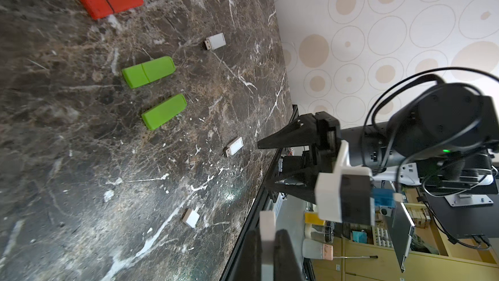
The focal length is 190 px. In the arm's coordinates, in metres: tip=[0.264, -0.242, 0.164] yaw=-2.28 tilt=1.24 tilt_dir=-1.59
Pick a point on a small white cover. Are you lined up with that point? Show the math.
Small white cover: at (267, 223)
Where the gripper would land if lowered straight down: (93, 212)
Offset right in the picture ~ -0.004 m
Offset up in the picture ~ 0.008 m (measured parallel to the ground, though from here the point appears below the landing spot)
Picture right, in the arm's axes = (cos(yaw), sin(yaw)) = (cos(-2.28), sin(-2.28)) = (-0.651, -0.759)
Picture up, in the arm's axes = (-sin(yaw), cos(yaw)) = (0.759, -0.651)
Move = offset right * picture right + offset up * picture up = -0.004 * (-0.651, -0.759) + 0.008 * (0.759, -0.651) = (0.009, -0.002) m
Target = tip + move = (0.264, -0.242) + (0.009, -0.002) = (0.273, -0.244) m
Length of the move = sqrt(0.009**2 + (-0.002)**2) = 0.009 m
Lined up (within 0.02 m)? 0.009 < 0.02, so yes
